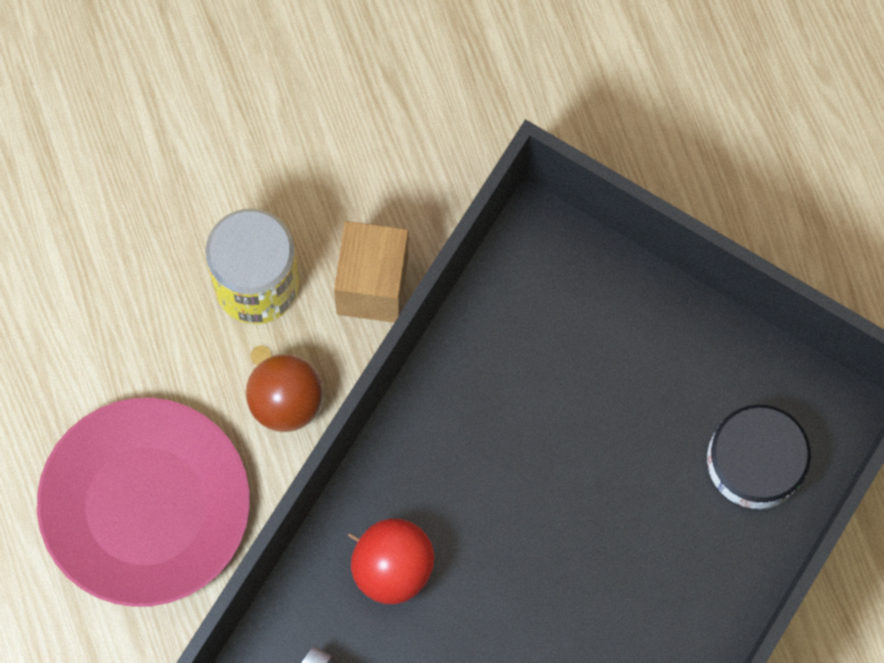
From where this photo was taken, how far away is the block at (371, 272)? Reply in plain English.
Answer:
It's roughly 2.27 meters from the lens.
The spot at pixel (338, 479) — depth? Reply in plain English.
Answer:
I'd estimate 2.31 meters.
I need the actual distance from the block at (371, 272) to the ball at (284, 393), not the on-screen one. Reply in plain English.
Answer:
Roughly 0.12 meters.
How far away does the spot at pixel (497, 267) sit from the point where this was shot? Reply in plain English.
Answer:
It's 2.35 meters away.
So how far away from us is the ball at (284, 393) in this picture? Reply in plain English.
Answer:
It's 2.26 meters away.
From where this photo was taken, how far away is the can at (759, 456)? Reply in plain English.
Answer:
Somewhere near 2.28 meters.
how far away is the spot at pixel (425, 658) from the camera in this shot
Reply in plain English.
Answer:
The spot at pixel (425, 658) sits about 2.27 meters away.
